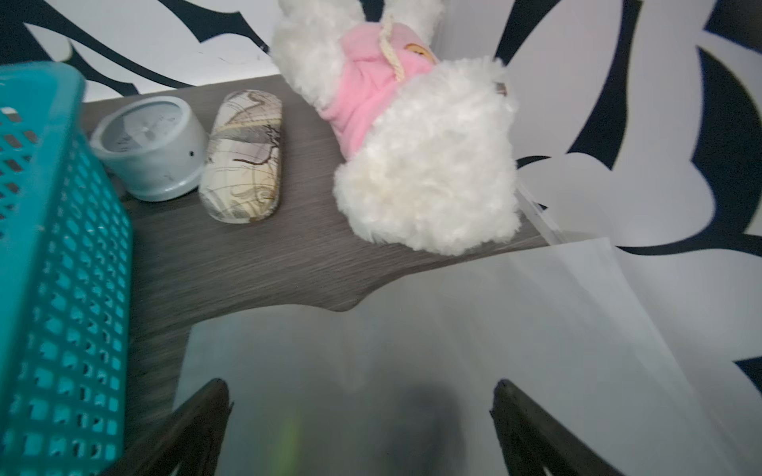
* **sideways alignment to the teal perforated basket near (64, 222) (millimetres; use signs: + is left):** 163
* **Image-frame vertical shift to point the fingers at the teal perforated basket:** up
